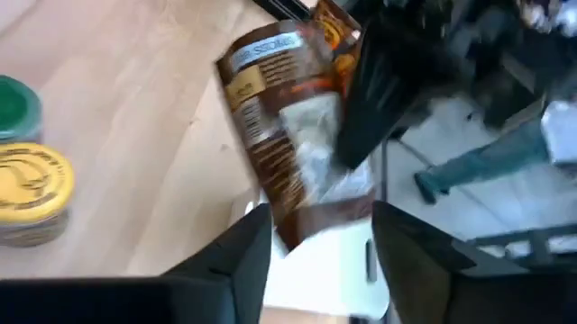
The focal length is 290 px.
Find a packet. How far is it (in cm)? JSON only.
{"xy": [279, 76], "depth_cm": 15.2}
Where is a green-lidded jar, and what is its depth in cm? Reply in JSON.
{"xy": [21, 104], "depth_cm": 18.2}
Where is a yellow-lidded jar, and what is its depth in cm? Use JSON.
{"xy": [37, 174], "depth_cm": 17.3}
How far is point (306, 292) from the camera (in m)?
0.378
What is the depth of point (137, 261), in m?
0.282
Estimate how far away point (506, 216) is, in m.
3.146
